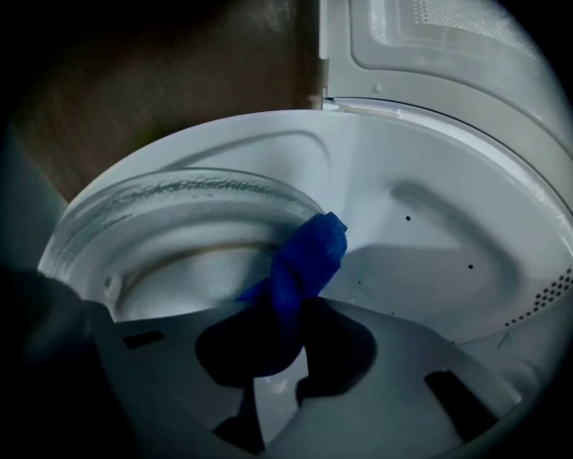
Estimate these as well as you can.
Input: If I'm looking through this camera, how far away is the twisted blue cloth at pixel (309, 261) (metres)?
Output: Close to 0.090 metres.
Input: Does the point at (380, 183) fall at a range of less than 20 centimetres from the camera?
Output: Yes
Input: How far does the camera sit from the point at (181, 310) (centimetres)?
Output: That's 6.8 centimetres.
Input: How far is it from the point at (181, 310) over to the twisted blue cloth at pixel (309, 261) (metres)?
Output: The distance is about 0.094 metres.
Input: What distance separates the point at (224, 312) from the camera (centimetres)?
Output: I'd estimate 6.8 centimetres.
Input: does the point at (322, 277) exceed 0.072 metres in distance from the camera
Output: Yes
